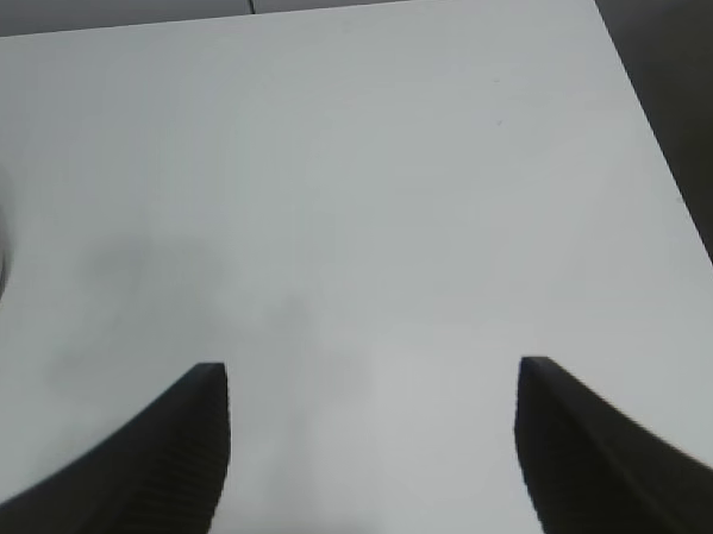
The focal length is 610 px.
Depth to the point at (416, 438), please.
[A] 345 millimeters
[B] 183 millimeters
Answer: [A]
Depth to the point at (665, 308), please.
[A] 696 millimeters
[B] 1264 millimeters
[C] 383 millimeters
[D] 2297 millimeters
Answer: [C]
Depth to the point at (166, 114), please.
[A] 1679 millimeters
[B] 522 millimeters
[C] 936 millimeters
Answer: [B]
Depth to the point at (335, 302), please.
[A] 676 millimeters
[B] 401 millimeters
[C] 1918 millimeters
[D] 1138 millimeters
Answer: [B]
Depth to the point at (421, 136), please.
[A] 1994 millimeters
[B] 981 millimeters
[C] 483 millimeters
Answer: [C]
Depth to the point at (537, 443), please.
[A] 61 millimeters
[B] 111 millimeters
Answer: [B]
